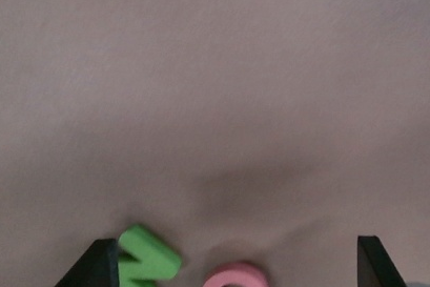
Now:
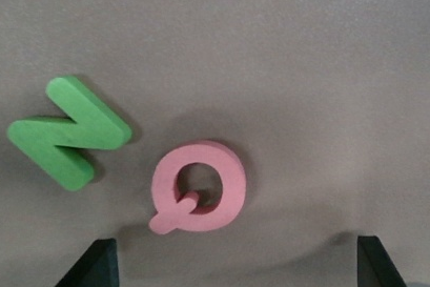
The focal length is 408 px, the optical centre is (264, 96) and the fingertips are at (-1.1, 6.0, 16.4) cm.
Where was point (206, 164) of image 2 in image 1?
[238, 283]
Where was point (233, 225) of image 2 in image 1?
out of view
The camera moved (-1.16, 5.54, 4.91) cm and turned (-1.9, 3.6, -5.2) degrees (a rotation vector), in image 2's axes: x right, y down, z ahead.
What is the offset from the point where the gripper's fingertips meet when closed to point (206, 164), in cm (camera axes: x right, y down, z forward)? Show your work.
Same point in image 1: (238, 283)
Lens distortion: small
Corrected for the turn = (238, 283) rotated by (1.9, -3.6, 5.2) degrees = (197, 264)
Disparity in y = 264 - 164 = 100 px
Pixels from centre = 264 - 96 = 168 px
Depth = (focal length · move down - pixels from centre · move ahead) / disparity = (408 · 5.54 - 168 · 4.91) / 100 = (2260.32 - 824.88) / 100 = 1435.44 / 100 = 14.4 cm
Right of the camera = (x - centre x) · depth / focal length = (206 - 264) · 14.4 / 408 = -2.0 cm
Down from the camera = (y - centre y) · depth / focal length = (164 - 96) · 14.4 / 408 = 2.4 cm
From the fingertips = (right, down, depth) - fingertips = (-2.0, 2.4, 14.4) - (-1.1, 6.0, 16.4) = (-0.9, -3.6, -2.0) cm
Between the fingers? no
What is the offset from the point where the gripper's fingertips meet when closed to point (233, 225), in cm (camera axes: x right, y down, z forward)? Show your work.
Same point in image 1: out of view, so can't triangulate
Depth ≈ 15.2 cm
Right of the camera = (x - centre x) · depth / focal length = (233 - 264) · 15.2 / 408 = -1.2 cm
Down from the camera = (y - centre y) · depth / focal length = (225 - 96) · 15.2 / 408 = 4.8 cm
From the fingertips = (right, down, depth) - fingertips = (-1.2, 4.8, 15.2) - (-1.1, 6.0, 16.4) = (-0.1, -1.2, -1.2) cm
Between the fingers? maybe
